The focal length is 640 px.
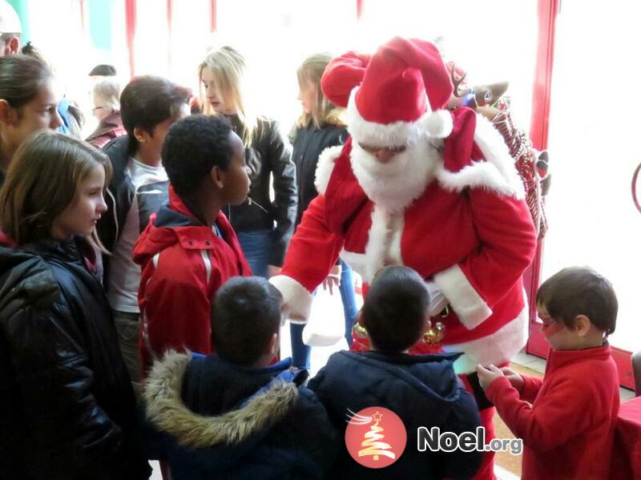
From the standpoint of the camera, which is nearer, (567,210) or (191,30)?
(567,210)

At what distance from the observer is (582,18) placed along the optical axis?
9.33 feet

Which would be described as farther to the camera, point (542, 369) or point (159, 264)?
point (542, 369)

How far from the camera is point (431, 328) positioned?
1.49 meters

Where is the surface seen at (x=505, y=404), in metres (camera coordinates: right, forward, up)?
(0.41, 1.41, -0.36)

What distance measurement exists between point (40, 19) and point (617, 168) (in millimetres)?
6178

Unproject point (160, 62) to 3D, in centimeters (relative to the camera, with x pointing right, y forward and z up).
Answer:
(-156, 628, 174)

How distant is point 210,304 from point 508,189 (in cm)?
70

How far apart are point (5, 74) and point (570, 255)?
2.56m

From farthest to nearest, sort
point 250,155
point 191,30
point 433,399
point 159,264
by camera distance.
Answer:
point 191,30 > point 250,155 > point 159,264 > point 433,399

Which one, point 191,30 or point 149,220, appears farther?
point 191,30

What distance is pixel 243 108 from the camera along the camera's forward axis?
94.0 inches

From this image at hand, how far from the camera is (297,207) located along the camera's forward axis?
275 cm

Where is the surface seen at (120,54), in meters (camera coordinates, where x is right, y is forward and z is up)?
(-2.03, 6.54, 1.89)

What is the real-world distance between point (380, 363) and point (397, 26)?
2995 millimetres

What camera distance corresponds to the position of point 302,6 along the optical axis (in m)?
4.67

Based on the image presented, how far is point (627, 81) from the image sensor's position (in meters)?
2.74

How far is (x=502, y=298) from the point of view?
1537mm

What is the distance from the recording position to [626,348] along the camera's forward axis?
2.88 m

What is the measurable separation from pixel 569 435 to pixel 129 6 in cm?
626

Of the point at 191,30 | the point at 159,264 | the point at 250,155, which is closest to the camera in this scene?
the point at 159,264

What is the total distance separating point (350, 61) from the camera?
1579 mm

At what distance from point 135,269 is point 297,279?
48cm
